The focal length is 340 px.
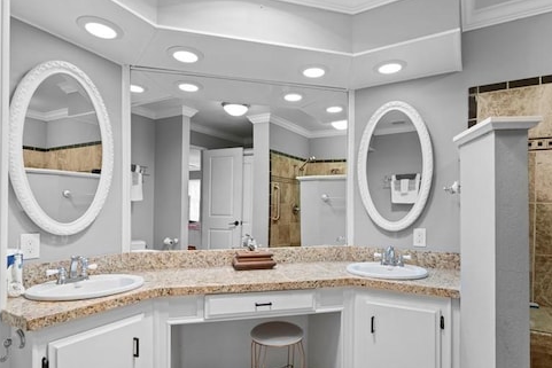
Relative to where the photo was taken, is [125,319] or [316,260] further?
[316,260]

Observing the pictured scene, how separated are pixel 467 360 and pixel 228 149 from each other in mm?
1866

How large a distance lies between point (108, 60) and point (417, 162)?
2.11 meters

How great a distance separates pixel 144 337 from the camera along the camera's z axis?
66.2 inches

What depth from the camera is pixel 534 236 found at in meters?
1.99

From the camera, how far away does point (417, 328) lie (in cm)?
179

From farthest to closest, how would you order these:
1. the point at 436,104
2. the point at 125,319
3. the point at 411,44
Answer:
the point at 436,104
the point at 411,44
the point at 125,319

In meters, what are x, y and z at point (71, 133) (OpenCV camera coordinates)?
(-1.15, -0.28, 2.01)

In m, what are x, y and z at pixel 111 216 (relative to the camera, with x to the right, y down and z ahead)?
(-1.00, 0.20, 2.14)

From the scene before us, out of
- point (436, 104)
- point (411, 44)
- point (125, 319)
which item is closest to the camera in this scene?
point (125, 319)

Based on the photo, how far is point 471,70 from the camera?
7.44 ft

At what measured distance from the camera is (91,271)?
6.48ft

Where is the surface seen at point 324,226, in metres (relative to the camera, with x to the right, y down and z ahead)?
(0.36, 0.32, 2.55)

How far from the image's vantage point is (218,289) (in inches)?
70.0

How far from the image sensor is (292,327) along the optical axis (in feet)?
6.88

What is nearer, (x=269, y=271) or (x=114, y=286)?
(x=114, y=286)

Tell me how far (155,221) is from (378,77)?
5.90 feet

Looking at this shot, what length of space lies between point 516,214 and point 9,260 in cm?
224

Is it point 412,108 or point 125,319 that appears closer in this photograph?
point 125,319

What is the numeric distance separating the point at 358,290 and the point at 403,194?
0.82 m

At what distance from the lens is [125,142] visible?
7.34ft

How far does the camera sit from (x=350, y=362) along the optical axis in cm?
198

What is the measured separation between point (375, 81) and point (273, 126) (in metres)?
0.80
